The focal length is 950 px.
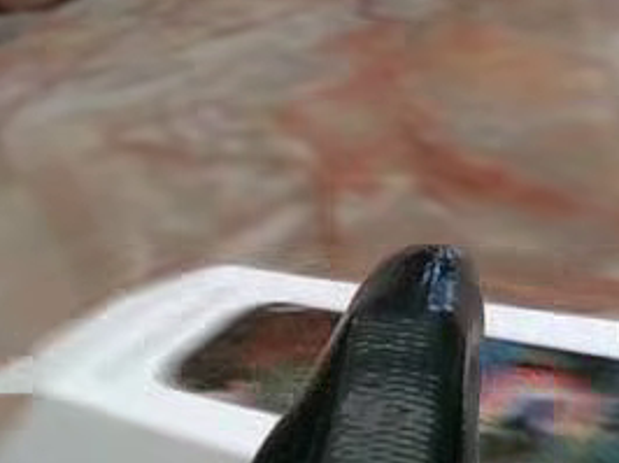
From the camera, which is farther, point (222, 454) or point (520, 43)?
point (520, 43)

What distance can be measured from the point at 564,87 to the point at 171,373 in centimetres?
26.9

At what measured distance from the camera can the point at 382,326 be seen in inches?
2.94

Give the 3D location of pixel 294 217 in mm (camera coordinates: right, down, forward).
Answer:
(-5, -5, 381)

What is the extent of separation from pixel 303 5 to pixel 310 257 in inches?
16.03

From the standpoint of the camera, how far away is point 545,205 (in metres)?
0.324

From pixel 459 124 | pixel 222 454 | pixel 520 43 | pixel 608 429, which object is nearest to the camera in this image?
pixel 608 429

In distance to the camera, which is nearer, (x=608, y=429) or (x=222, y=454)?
(x=608, y=429)

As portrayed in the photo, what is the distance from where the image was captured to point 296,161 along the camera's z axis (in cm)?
43.4

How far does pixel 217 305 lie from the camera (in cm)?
23.3

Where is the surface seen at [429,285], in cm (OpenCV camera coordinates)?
(1.1, 0.5, 8.2)

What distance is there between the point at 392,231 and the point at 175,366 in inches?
5.70

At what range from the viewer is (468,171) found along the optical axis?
14.54 inches

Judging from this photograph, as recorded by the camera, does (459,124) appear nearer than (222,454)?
No

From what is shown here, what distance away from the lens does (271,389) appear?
0.196 metres

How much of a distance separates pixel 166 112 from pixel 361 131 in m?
0.168

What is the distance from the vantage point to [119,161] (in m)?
0.512

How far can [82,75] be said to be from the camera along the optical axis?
0.718m

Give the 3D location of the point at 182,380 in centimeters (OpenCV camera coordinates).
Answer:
(-2.6, 3.1, 20.7)

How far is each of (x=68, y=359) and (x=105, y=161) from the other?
0.996 feet

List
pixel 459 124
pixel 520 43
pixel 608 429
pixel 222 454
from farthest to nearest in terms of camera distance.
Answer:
pixel 520 43 → pixel 459 124 → pixel 222 454 → pixel 608 429

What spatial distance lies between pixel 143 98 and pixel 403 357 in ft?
1.843

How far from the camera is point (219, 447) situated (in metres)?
0.185
